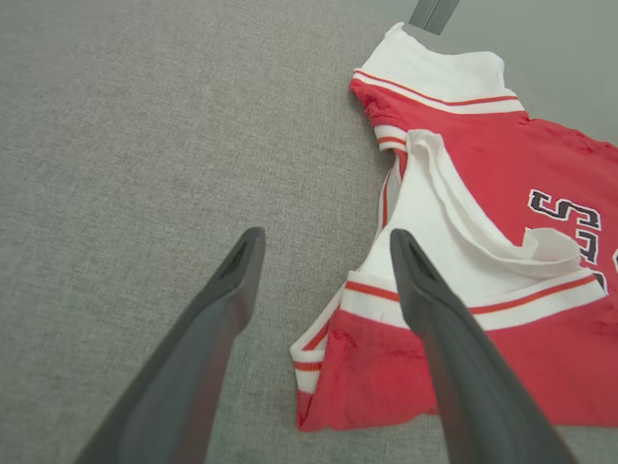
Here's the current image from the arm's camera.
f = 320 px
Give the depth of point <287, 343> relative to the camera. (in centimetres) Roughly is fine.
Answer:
14 cm
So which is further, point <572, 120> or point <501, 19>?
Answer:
point <501, 19>
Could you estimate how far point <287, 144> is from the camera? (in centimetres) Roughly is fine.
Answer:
19 cm
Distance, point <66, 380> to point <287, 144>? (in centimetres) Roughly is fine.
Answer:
16 cm
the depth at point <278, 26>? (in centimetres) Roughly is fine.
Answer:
26 cm
